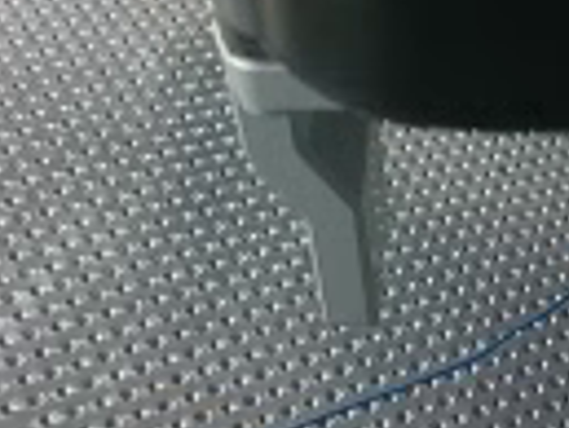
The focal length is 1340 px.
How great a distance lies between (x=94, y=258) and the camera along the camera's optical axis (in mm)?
790

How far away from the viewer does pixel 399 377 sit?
758 mm

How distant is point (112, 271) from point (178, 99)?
168mm

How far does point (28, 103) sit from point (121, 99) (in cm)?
5.7

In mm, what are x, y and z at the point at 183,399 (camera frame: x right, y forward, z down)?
(-53, 723, 98)

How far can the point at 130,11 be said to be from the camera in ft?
3.20

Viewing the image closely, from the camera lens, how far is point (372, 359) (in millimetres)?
764

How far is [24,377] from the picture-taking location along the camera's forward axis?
2.360 ft

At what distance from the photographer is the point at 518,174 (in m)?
0.91

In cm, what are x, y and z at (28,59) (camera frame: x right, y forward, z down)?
(-16.3, 91.3, -10.0)

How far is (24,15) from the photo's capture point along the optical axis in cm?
94.8

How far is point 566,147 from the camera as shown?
3.091ft

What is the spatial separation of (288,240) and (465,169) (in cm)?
15.1

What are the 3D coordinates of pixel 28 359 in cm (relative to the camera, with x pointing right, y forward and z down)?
(-13.1, 72.9, 7.6)

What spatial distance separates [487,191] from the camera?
35.06 inches

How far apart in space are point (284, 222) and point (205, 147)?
80 millimetres
